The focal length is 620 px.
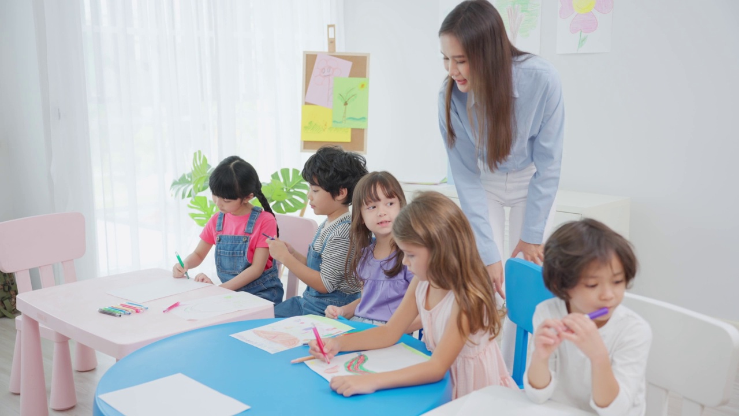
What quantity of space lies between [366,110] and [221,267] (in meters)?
1.62

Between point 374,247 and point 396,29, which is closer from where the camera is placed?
point 374,247

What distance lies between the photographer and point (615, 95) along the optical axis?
3277 mm

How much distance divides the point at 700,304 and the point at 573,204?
2.72 ft

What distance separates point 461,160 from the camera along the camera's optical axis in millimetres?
1925

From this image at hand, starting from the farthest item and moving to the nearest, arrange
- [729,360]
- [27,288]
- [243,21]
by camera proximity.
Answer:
[243,21] > [27,288] > [729,360]

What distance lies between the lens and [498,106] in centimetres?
172

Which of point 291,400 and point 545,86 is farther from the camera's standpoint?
point 545,86

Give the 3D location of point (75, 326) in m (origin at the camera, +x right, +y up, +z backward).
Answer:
(-0.73, -0.29, -1.53)

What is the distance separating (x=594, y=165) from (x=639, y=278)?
0.65 m

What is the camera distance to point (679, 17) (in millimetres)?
3012

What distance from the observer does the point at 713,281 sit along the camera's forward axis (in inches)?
119

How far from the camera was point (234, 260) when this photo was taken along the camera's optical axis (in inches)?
93.4

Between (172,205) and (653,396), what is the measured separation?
3.24 meters

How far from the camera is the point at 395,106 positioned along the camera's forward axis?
4.56 meters

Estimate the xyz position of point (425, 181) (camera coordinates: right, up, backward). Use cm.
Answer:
(37, 17, -403)

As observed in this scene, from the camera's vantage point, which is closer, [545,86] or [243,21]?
[545,86]

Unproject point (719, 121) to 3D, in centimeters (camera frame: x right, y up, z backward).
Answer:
(166, 41, -295)

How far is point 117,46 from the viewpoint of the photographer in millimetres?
3484

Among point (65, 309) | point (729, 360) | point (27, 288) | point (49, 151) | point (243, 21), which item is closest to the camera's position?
point (729, 360)

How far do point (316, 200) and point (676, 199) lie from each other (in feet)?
6.47

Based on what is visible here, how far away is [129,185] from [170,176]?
0.84ft

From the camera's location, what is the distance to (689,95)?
3.03 meters
